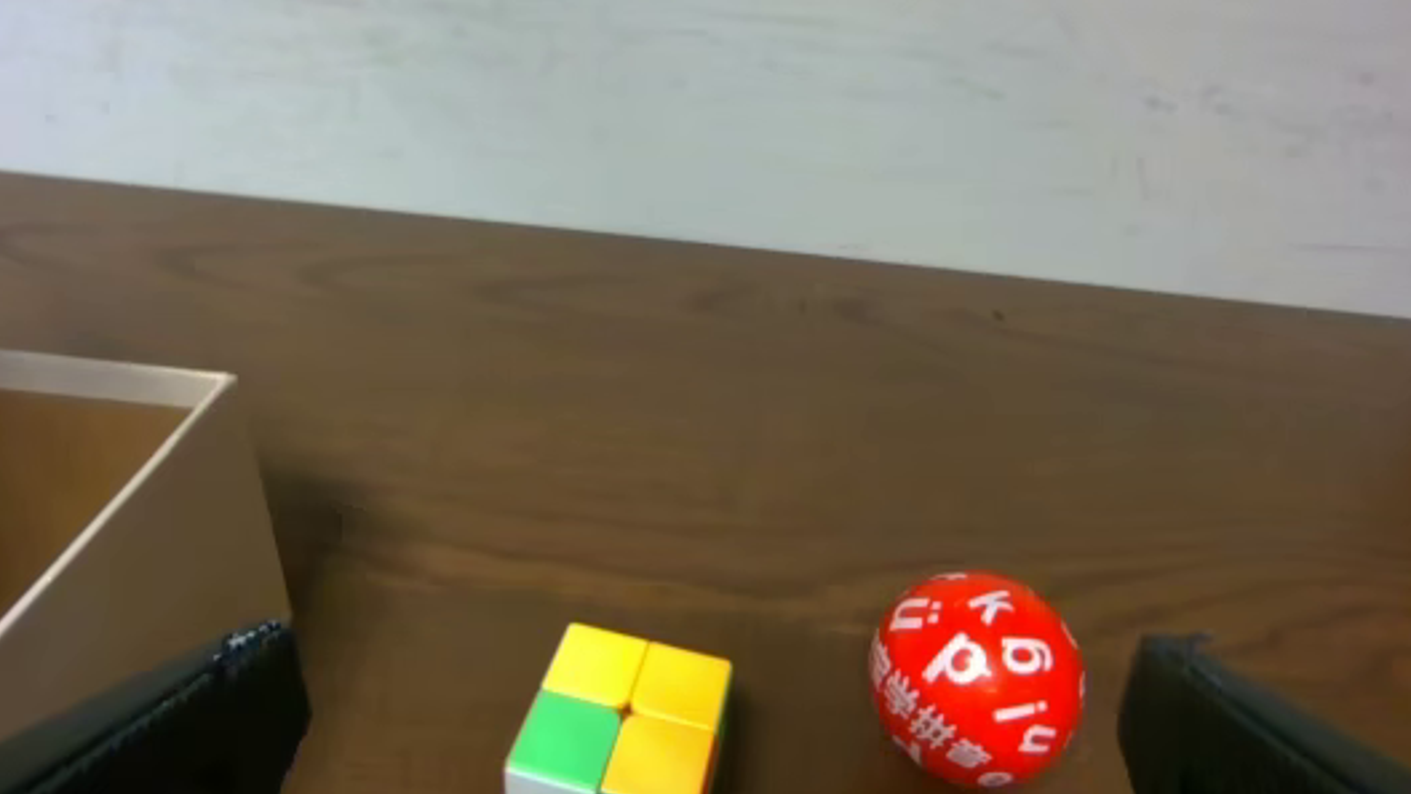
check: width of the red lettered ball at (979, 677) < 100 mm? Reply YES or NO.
YES
